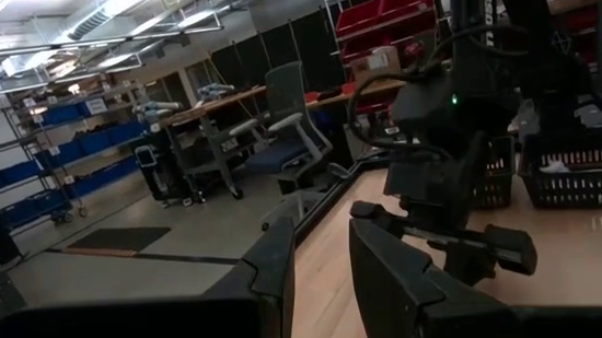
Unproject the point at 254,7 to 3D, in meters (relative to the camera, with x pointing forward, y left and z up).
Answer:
(4.744, 0.617, 2.154)

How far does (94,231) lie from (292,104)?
10.216ft

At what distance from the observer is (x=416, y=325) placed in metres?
0.064

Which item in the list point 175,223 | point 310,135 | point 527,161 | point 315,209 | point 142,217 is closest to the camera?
point 527,161

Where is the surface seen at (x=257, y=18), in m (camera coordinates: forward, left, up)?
(4.746, 0.573, 2.009)

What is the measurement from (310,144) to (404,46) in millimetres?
1151

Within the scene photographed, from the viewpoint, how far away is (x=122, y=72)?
5.279 metres

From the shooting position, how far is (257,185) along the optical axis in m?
3.933

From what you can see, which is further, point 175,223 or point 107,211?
point 107,211

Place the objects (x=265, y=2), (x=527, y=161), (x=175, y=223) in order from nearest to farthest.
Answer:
1. (x=527, y=161)
2. (x=175, y=223)
3. (x=265, y=2)

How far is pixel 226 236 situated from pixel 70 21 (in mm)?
3969

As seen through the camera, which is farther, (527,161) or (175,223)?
(175,223)

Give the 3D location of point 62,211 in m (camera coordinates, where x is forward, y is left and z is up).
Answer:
(4.678, 3.145, -0.565)

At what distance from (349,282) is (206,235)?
9.119 ft

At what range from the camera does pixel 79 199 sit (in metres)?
4.786

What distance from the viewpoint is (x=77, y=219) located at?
15.656 ft

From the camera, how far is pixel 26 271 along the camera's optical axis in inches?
137.74

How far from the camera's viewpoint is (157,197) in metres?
4.179

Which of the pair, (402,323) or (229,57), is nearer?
(402,323)

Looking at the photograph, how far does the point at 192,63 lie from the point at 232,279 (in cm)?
546.2

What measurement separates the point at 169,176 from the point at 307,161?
210.5 cm

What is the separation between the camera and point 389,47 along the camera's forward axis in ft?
8.531

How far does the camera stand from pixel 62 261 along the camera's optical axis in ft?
11.345
